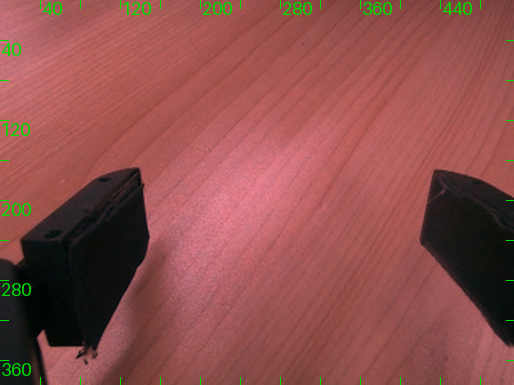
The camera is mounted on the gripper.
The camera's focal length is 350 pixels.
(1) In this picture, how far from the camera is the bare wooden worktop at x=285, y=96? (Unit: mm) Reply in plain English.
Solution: It's roughly 151 mm from the lens.
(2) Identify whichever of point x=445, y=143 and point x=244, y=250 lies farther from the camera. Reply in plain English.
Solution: Point x=445, y=143 is further away.
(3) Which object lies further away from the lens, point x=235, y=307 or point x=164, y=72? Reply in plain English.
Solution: Point x=164, y=72.
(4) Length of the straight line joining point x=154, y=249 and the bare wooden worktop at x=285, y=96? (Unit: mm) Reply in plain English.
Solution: Roughly 83 mm in a straight line.
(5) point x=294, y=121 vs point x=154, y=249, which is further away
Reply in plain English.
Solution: It's point x=294, y=121.
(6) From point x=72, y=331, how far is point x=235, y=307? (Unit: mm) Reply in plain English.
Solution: Somewhere around 51 mm.
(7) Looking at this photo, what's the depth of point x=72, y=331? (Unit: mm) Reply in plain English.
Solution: Close to 69 mm.
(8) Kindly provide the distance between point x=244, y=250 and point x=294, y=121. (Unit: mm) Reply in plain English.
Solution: Roughly 60 mm.
